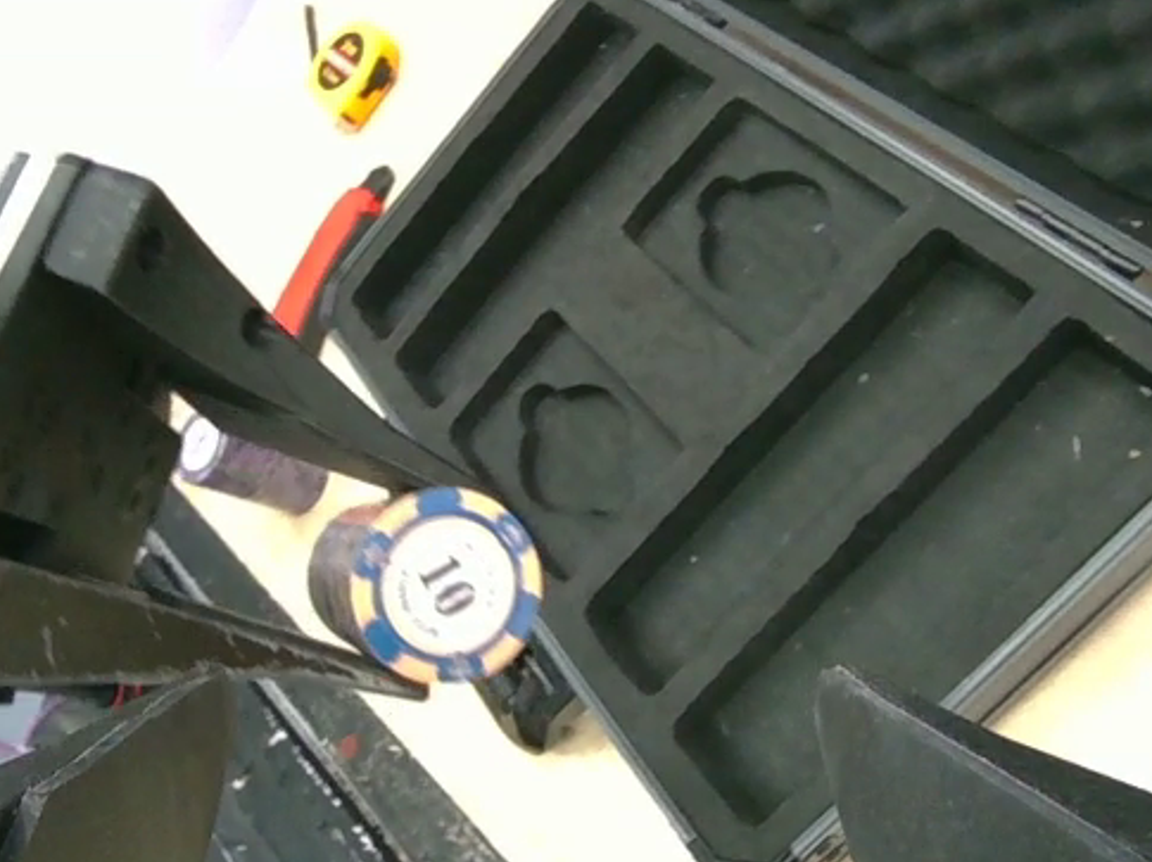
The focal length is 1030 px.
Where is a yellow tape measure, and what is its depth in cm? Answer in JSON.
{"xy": [357, 60], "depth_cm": 60.3}
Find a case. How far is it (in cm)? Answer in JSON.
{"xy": [1022, 112], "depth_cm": 31.8}
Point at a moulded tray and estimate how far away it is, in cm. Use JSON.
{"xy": [846, 433], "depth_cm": 34.3}
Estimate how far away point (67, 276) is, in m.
0.169
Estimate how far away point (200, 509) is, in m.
0.599
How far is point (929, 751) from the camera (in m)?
0.106
